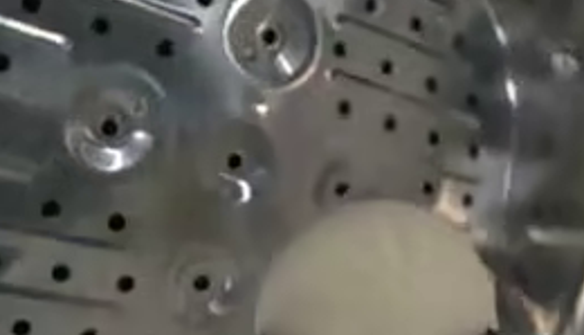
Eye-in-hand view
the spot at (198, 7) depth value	11.5 inches
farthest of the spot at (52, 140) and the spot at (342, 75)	the spot at (342, 75)
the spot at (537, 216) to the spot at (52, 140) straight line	8.4 inches
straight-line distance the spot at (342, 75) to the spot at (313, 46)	0.7 inches
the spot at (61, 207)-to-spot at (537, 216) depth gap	2.2 inches
